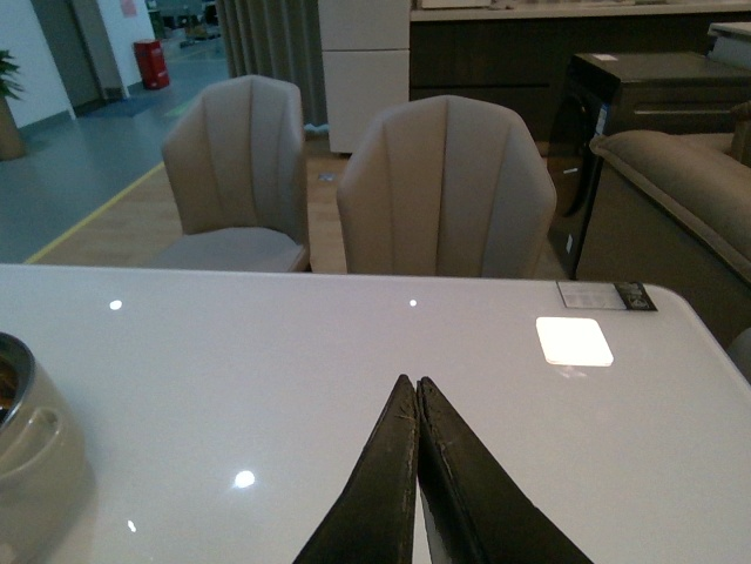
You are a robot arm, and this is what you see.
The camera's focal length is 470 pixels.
Q: Looking at the image, how far left or right of the fingertips is the pot at (40, 434)? Use a full sentence.
A: For the fingers to line up with the pot at (40, 434), the hand should shift 28.6 cm left.
Q: how much further does the gripper need to advance to be level with the pot at (40, 434)
Use a full sentence.
A: Ignoring sideways offset, the pot at (40, 434) is ahead of the fingertips along the gripper's axis by 19.4 cm.
